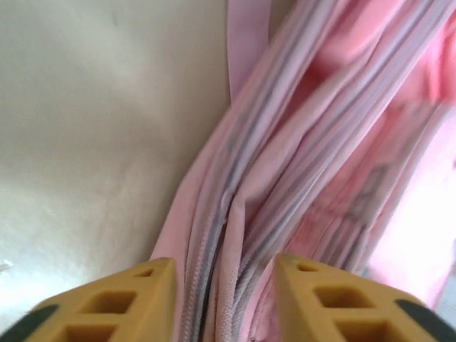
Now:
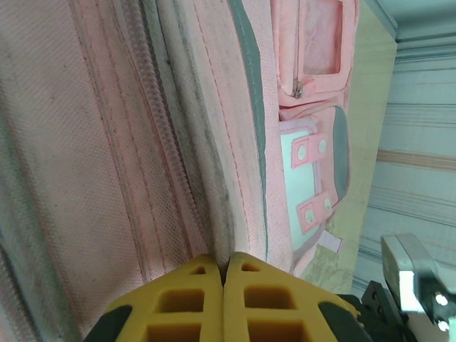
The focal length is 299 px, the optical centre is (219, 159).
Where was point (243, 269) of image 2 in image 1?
on the gripper
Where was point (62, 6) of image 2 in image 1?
out of view
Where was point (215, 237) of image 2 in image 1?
moved
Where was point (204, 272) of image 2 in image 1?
on the gripper
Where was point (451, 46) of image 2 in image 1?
out of view
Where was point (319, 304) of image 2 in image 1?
on the gripper
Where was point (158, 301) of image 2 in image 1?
on the gripper
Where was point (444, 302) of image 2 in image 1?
out of view
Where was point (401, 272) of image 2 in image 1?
out of view
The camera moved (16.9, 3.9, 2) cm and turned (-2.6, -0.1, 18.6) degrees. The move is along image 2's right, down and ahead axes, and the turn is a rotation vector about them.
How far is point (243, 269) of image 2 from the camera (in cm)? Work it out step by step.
Match in image 1: it moves with the camera, so can't triangulate
Depth ≈ 8.1 cm
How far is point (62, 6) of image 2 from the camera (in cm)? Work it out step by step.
Match in image 1: out of view, so can't triangulate
Depth ≈ 7.2 cm
